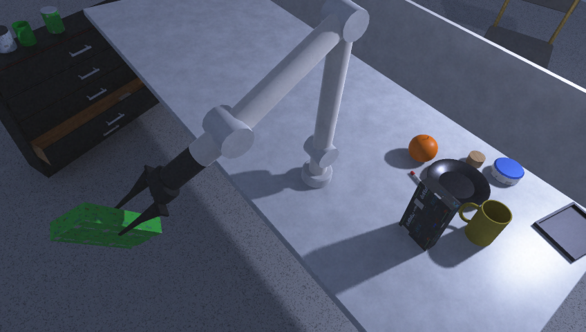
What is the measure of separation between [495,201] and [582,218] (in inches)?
12.62

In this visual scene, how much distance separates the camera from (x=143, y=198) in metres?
2.085

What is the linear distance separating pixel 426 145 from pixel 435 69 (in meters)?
0.723

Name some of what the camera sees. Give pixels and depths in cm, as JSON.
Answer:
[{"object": "box", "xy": [102, 227], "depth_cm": 67.9}, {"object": "cylinder", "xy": [475, 159], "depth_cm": 112.5}, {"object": "can", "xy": [506, 171], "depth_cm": 109.2}, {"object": "mug", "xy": [482, 225], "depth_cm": 91.1}]

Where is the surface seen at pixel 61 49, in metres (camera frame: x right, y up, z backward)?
(-1.128, 0.568, -1.856)

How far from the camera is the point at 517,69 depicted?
1393mm

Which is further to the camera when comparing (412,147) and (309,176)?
(412,147)

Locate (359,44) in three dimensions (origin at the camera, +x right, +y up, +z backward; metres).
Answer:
(0.342, 0.622, -1.950)

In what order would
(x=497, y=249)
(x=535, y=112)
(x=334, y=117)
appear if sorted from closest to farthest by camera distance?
(x=334, y=117) < (x=497, y=249) < (x=535, y=112)

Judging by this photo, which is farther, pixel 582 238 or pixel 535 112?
pixel 535 112

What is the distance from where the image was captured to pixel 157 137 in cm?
240.6

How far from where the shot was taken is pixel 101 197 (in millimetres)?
2068

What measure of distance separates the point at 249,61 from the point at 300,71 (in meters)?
0.809

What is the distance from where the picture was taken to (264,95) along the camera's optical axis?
650 millimetres

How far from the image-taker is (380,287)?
86.3cm

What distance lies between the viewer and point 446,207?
2.677 feet

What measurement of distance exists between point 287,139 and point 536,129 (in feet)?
3.193

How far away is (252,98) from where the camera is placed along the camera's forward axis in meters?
0.647
